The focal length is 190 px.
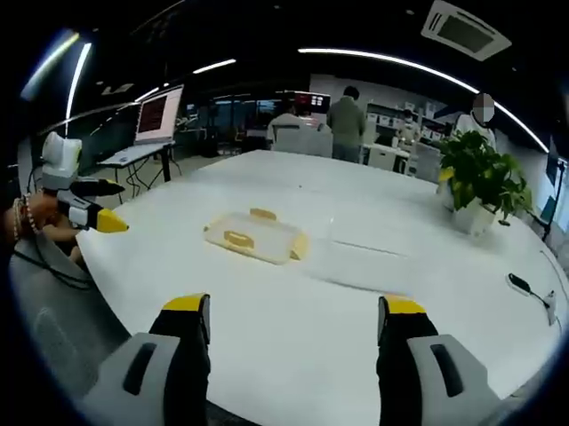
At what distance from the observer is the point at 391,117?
437.4 centimetres

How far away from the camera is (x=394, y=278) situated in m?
0.273

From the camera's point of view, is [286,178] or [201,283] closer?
[201,283]

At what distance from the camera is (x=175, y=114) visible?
0.566 meters

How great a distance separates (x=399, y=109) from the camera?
4.188 metres

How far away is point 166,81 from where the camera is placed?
12.517 ft

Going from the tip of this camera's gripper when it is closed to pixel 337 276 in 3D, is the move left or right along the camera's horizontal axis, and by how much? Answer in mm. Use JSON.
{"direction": "right", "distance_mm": 60}

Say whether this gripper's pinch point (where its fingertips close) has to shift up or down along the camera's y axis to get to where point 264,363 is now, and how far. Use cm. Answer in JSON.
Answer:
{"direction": "down", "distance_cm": 10.2}

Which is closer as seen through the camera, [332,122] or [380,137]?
[332,122]

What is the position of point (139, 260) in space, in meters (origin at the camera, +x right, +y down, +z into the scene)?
(-0.281, 0.083, 0.255)

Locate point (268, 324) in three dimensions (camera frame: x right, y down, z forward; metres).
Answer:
(-0.028, 0.132, 0.199)

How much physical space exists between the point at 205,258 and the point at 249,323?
5.68 inches

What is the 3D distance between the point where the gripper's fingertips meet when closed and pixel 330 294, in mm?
139

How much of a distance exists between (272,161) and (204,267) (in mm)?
763

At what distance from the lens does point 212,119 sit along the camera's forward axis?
14.948 feet

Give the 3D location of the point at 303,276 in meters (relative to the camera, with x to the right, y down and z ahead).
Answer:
(0.018, 0.093, 0.278)

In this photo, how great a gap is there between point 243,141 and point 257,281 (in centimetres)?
517.2

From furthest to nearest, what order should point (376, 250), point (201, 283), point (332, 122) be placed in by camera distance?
point (332, 122) → point (376, 250) → point (201, 283)

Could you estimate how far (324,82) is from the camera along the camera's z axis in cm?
435.8

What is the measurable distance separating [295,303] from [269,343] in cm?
6.8

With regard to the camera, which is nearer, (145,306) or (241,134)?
(145,306)

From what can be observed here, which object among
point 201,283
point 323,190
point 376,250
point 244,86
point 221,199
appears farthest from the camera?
point 244,86

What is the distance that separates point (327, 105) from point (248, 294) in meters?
3.621

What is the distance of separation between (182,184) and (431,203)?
3.180 ft

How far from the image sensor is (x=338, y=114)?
2077 millimetres

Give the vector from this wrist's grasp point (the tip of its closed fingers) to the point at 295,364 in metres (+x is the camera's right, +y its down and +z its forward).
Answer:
(-0.007, 0.103, 0.027)

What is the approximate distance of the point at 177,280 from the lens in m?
0.238
